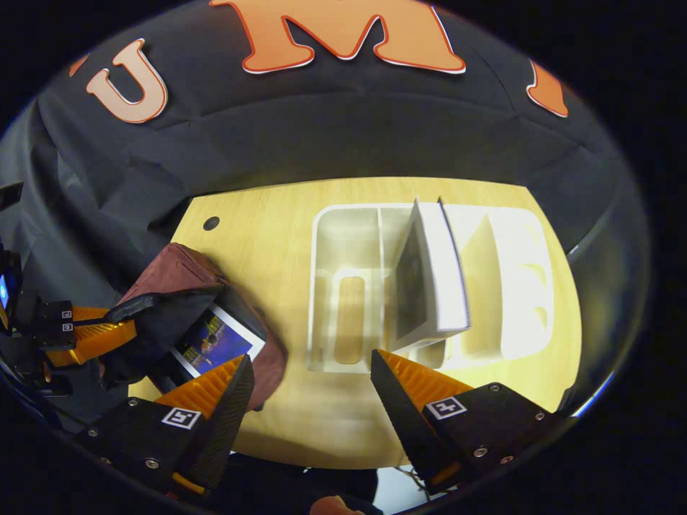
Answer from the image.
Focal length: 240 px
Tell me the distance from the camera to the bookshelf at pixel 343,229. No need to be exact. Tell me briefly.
34 cm from the camera.
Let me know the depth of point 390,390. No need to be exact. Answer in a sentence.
That's 11 cm.
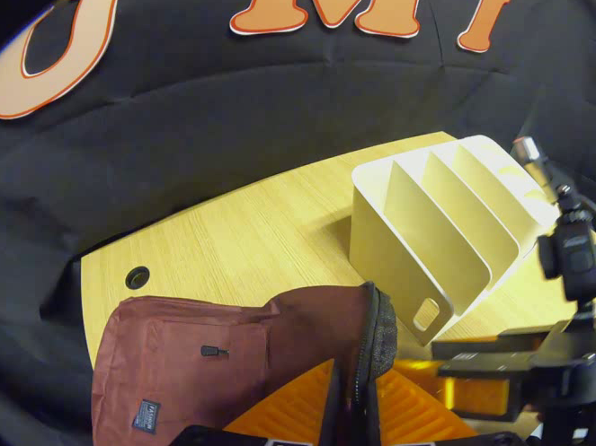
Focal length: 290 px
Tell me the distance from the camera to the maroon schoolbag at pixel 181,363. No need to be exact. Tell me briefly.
29 cm from the camera.
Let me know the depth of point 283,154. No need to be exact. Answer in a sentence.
That's 64 cm.
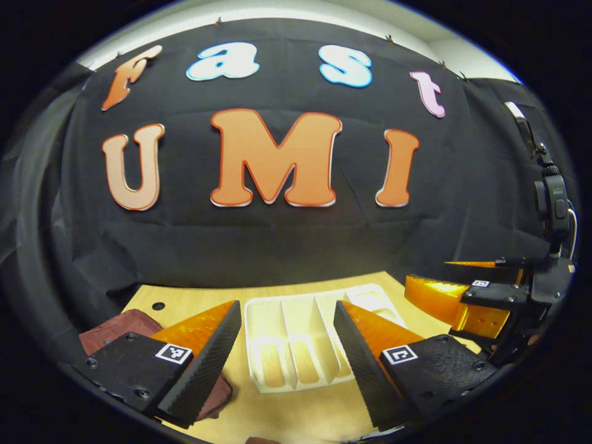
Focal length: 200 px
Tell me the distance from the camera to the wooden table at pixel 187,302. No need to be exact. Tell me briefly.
61 cm from the camera.
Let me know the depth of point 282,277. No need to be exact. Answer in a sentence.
That's 75 cm.
